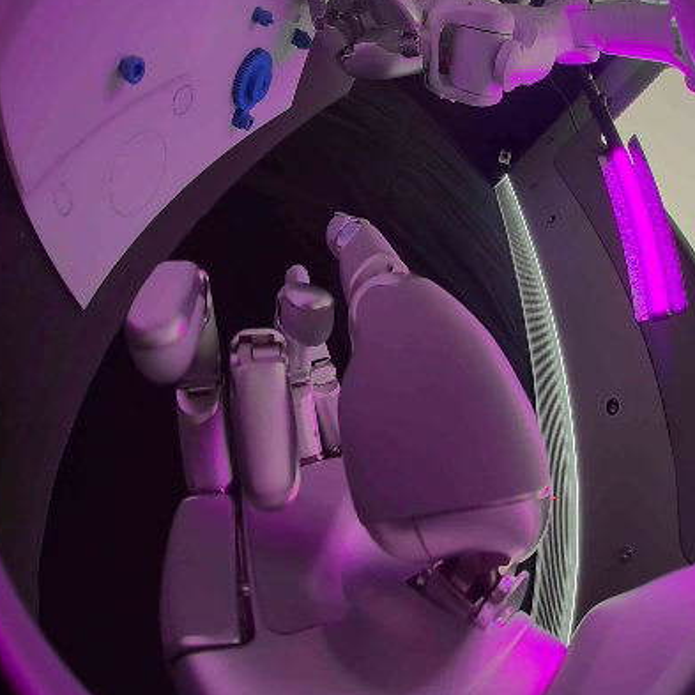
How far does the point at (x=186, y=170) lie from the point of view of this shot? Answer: ~19.4 centimeters
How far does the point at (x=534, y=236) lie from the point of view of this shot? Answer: ~151.1 centimeters
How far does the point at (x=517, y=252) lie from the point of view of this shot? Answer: ~165.1 centimeters
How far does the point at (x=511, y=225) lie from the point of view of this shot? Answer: ~180.7 centimeters
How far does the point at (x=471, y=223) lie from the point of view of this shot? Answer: ~139.3 centimeters
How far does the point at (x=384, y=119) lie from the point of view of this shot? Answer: ~129.0 centimeters
